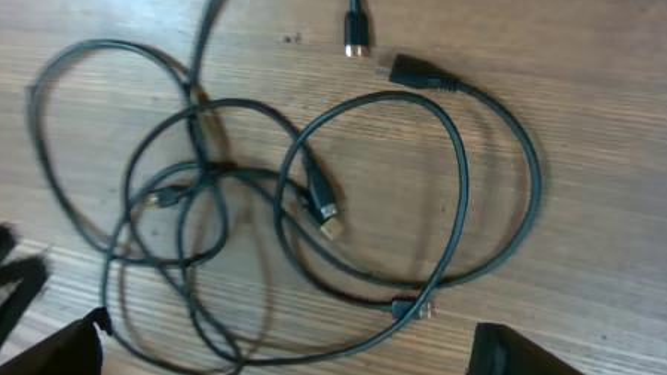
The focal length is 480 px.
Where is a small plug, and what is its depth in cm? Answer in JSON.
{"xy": [413, 73], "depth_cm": 30.1}
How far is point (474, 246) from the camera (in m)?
0.329
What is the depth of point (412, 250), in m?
0.341
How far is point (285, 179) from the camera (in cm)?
35.0
